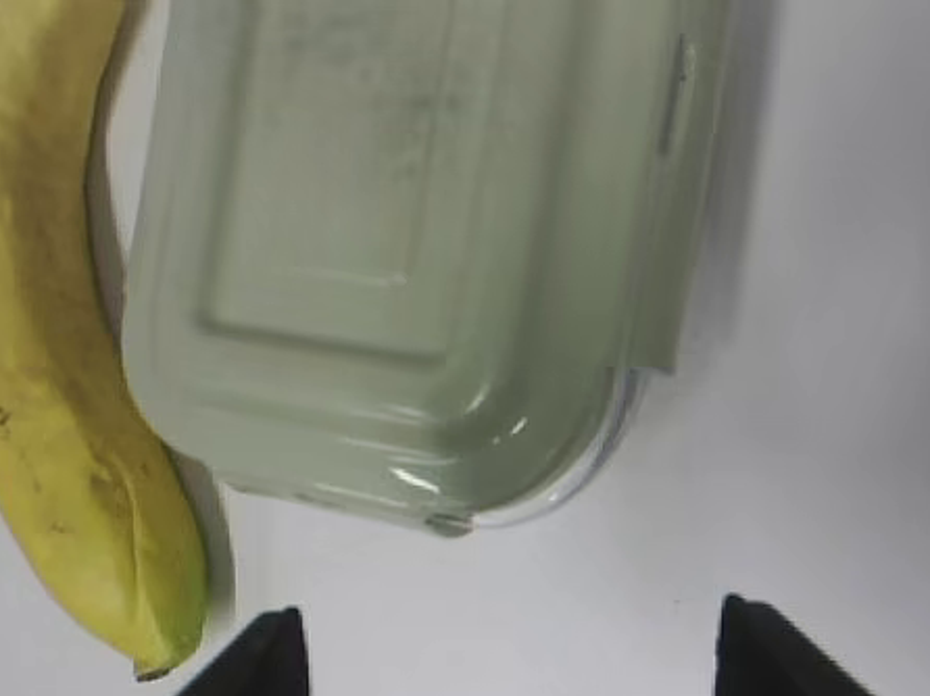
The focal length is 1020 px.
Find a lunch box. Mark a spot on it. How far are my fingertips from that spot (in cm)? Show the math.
Where the fingertips would meet: at (508, 676), depth ≈ 12.1 cm
Lunch box: at (411, 232), depth ≈ 16.9 cm
Ahead = object depth - fingertip depth = 16.9 - 12.1 = 4.8 cm
Right of the fingertips ≈ -1.6 cm
Down from the fingertips ≈ -6.3 cm
Straight-line distance = √(ahead² + right² + down²) = √(4.8² + (-1.6)² + (-6.3)²) = 8.1 cm
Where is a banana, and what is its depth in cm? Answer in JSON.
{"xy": [23, 336], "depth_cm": 24.5}
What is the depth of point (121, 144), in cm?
27.7
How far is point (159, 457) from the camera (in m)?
0.253
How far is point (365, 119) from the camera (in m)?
0.175
